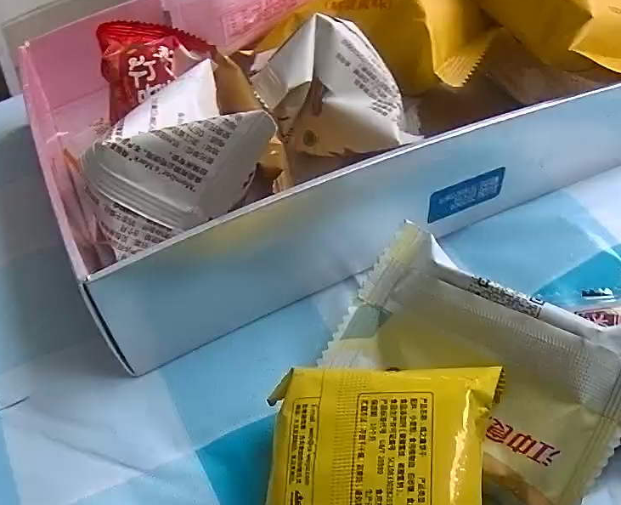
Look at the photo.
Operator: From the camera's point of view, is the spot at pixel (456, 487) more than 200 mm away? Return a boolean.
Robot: false
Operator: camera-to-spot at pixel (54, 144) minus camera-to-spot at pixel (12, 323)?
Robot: 53 mm
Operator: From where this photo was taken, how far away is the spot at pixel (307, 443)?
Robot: 142 mm
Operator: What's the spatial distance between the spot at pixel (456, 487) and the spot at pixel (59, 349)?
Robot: 141 mm
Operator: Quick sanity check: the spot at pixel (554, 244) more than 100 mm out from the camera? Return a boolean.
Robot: true
